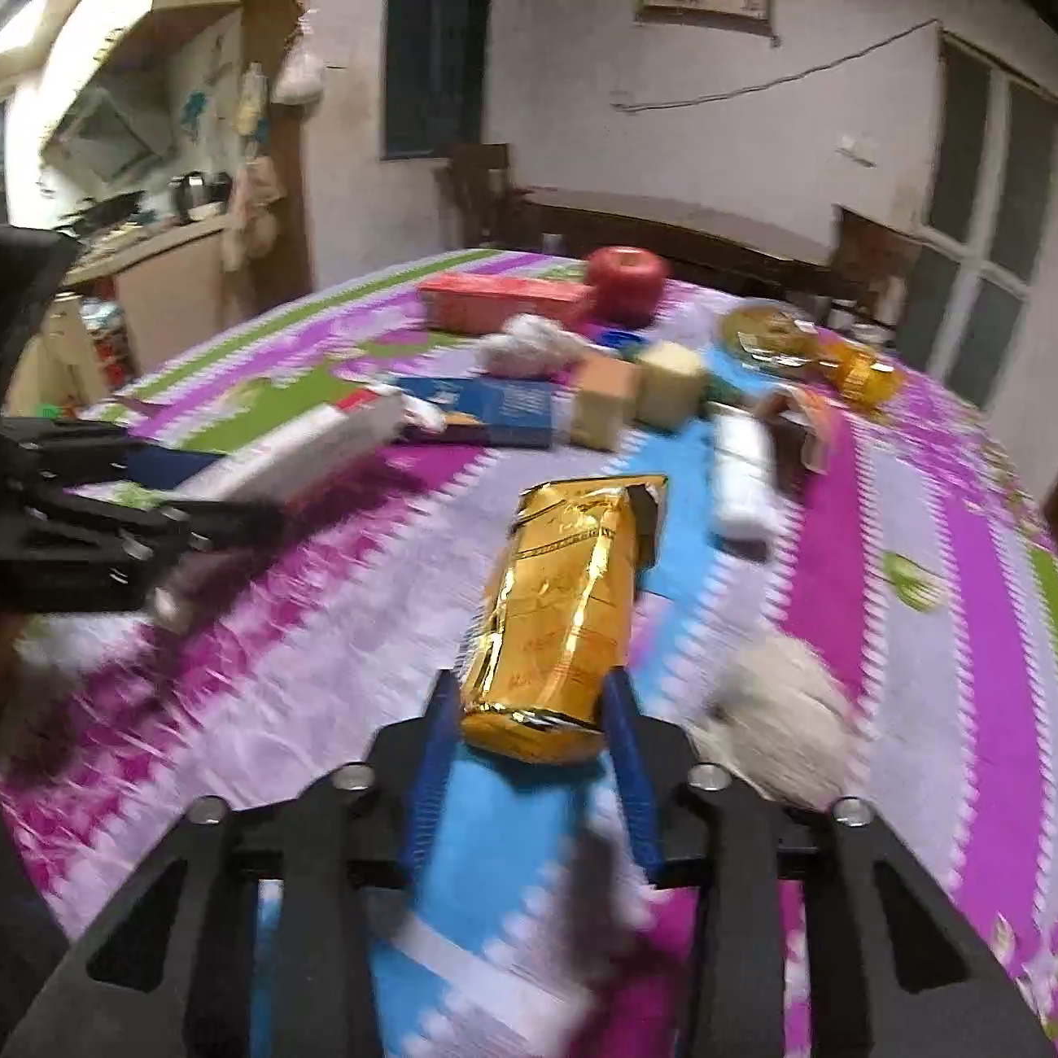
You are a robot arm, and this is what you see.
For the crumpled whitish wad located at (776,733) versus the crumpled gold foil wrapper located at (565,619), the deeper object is the crumpled gold foil wrapper.
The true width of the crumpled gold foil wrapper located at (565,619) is 45 mm.
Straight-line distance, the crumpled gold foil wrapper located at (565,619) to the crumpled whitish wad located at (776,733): 65 mm.
